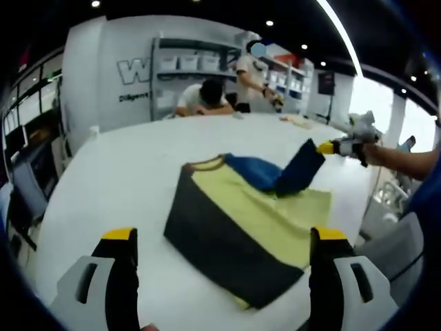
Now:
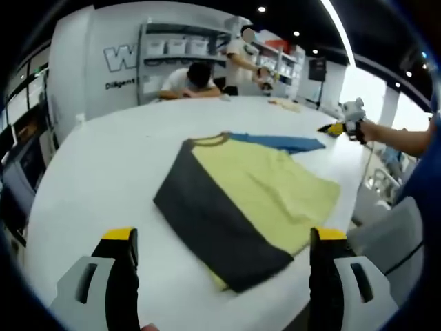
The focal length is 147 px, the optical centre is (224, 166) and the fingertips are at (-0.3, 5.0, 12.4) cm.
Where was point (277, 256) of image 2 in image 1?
[288, 272]
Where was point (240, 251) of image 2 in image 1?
[252, 267]
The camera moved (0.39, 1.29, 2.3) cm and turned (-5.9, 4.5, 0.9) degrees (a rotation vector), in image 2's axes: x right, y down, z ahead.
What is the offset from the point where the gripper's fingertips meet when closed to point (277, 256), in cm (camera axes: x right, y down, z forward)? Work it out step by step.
In image 1: (288, 272)
Lens distortion: too large to triangulate
Depth by eye ≈ 17.8 cm
Right of the camera ≈ 7.9 cm
Down from the camera ≈ 13.5 cm
Offset = (right, down, depth) - fingertips = (7.9, 13.5, 17.8) - (-0.3, 5.0, 12.4) = (8.2, 8.5, 5.4) cm
Would closing now pinch that exact spot? no
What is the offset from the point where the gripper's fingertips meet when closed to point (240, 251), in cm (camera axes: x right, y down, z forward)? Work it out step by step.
In image 1: (252, 267)
Lens distortion: too large to triangulate
Depth by eye ≈ 18.9 cm
Right of the camera ≈ 2.5 cm
Down from the camera ≈ 12.5 cm
Offset = (right, down, depth) - fingertips = (2.5, 12.5, 18.9) - (-0.3, 5.0, 12.4) = (2.8, 7.5, 6.5) cm
Would closing now pinch that exact spot? no
